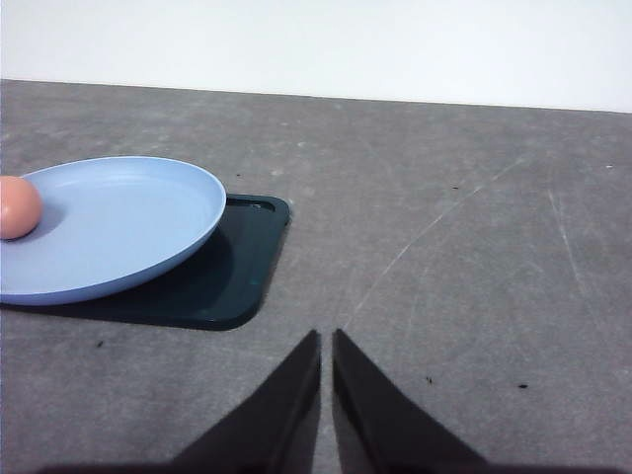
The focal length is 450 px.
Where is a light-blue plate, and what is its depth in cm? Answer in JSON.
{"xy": [123, 217], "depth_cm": 37.4}
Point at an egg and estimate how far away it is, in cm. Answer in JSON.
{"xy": [21, 201], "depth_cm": 33.0}
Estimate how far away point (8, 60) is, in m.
0.721
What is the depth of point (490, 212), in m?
0.422
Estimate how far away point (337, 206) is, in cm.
42.3
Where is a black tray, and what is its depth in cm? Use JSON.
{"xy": [213, 291], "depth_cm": 30.8}
